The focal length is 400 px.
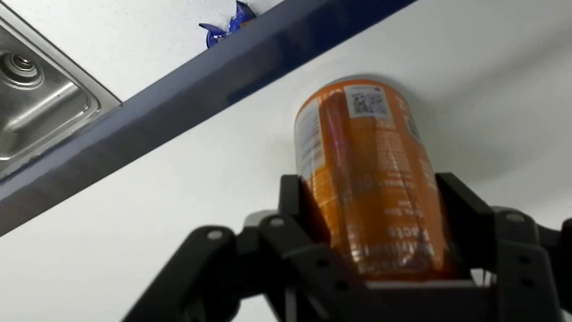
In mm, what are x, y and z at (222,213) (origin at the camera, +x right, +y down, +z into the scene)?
(-36, 30, 226)

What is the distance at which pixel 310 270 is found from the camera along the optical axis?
0.306 feet

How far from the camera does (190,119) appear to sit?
18.8 centimetres

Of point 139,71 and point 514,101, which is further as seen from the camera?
point 139,71

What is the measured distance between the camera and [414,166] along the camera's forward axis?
14.3 centimetres

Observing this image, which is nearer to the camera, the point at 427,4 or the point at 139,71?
the point at 427,4

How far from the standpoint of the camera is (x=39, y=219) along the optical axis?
0.727 feet

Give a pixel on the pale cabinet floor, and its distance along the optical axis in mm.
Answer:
(189, 189), 213 mm

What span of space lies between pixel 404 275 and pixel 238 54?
0.117 meters

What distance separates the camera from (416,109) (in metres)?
0.193

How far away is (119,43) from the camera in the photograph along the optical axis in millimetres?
837

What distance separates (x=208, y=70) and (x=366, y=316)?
139 millimetres

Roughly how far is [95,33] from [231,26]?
0.288 metres

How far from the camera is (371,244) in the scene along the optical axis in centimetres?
12.0

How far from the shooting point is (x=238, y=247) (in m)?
0.120

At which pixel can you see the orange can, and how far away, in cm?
(364, 140), 14.6 cm

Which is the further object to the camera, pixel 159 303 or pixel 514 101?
pixel 514 101

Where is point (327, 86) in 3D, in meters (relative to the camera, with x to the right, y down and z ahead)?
(0.018, -0.032, 0.170)

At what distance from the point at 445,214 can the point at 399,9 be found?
8.3cm
